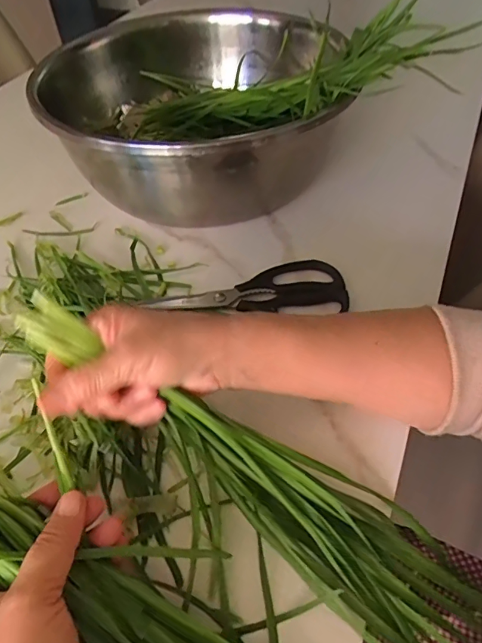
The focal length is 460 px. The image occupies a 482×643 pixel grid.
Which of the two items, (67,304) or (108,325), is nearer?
(108,325)

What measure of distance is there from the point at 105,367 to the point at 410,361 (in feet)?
0.676

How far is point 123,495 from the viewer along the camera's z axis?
326 millimetres

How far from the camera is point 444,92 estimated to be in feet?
1.513

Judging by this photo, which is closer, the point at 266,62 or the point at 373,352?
the point at 373,352

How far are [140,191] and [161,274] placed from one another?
0.099 m

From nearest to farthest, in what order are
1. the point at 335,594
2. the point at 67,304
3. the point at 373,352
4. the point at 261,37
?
the point at 335,594, the point at 373,352, the point at 67,304, the point at 261,37

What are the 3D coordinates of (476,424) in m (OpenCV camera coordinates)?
(0.176, 0.077, 0.345)

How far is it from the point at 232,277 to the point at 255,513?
244 mm

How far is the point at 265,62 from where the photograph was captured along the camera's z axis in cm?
64.4

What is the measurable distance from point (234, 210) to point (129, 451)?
281 millimetres

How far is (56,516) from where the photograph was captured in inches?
9.99

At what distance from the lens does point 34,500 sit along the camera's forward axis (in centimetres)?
27.1

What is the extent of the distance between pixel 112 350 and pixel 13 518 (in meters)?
0.106

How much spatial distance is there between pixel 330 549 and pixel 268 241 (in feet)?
1.038

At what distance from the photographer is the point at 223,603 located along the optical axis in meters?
0.283

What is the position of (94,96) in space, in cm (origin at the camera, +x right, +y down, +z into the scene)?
(-16.7, -25.6, 52.2)

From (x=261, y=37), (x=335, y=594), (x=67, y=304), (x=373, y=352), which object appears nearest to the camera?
(x=335, y=594)

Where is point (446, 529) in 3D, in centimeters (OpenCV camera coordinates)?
(45.4, 46.0, 102.4)

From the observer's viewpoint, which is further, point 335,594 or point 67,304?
point 67,304

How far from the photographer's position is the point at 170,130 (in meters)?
0.601

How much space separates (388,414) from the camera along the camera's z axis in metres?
0.345

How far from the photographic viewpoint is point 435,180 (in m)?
0.662
